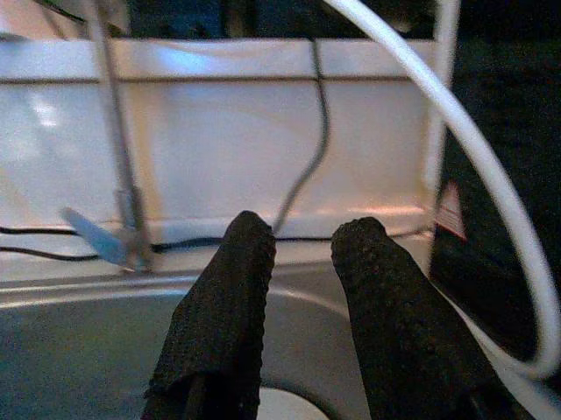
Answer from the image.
how far is the surface at x=492, y=262 from the surface at x=450, y=56 in real life
No need to be exact.
Answer: 17 centimeters
Who's closer to the camera, the surface at x=450, y=236 or the surface at x=492, y=262?
Answer: the surface at x=492, y=262
From this vantage point, how far off is the surface at x=216, y=65? No need to be exact.
Answer: 36 centimeters
what depth is the surface at x=21, y=326 at
No need to be exact.
Answer: 33 centimeters
Work out how far the surface at x=509, y=64 is from the camera's viewpoint. No need to be exact.
Answer: 22 centimeters
is the surface at x=269, y=83 more distant from the lens than the surface at x=450, y=56
Answer yes or no.
Answer: yes
Distance of the surface at x=450, y=236 relative to the surface at x=21, y=326? No need to be exact.
Answer: 40 centimeters
